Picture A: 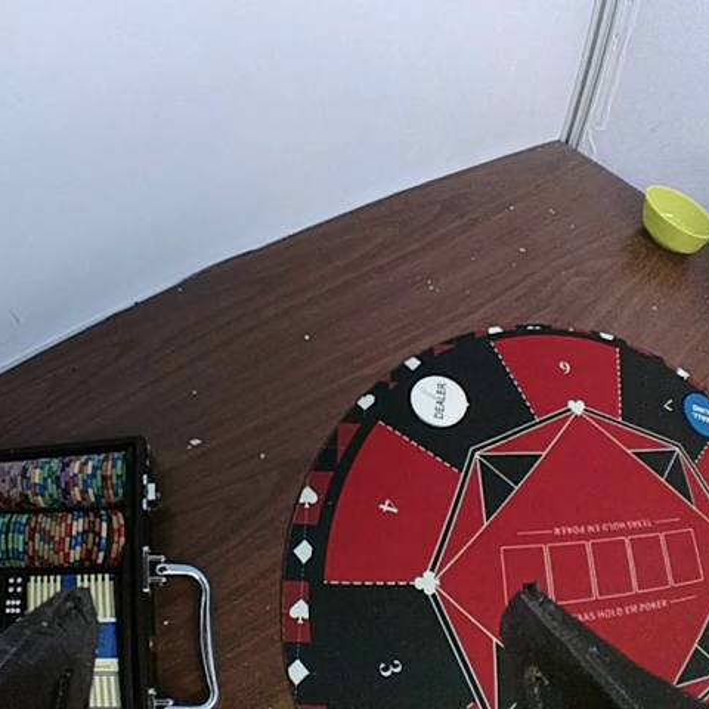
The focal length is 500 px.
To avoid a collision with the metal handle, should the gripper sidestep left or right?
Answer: right
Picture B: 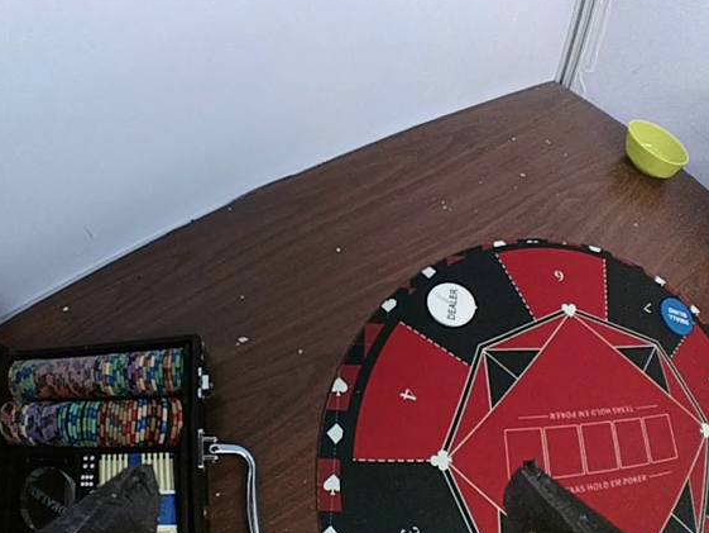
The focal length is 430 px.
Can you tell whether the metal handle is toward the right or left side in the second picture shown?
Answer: left
